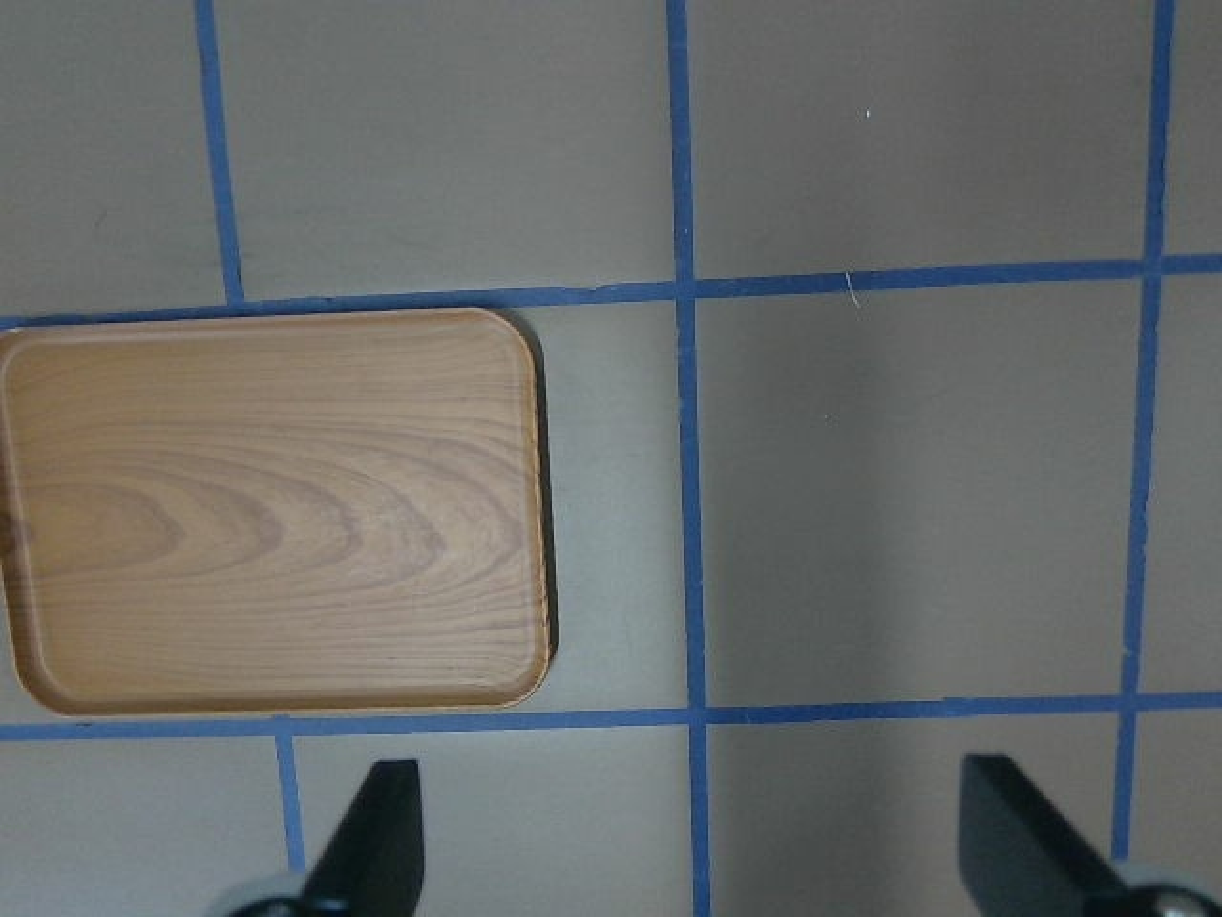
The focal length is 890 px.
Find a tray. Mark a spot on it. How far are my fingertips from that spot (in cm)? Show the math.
Where the fingertips would meet: pixel (684, 779), depth ≈ 16.0 cm
Tray: pixel (268, 507), depth ≈ 49.8 cm
Ahead = object depth − fingertip depth = 49.8 − 16.0 = 33.8 cm
Right of the fingertips ≈ -20.8 cm
Down from the fingertips ≈ -3.2 cm
Straight-line distance = √(ahead² + right² + down²) = √(33.8² + (-20.8)² + (-3.2)²) = 39.8 cm
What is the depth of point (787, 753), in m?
0.51
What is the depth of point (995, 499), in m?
0.48
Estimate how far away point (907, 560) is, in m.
0.49
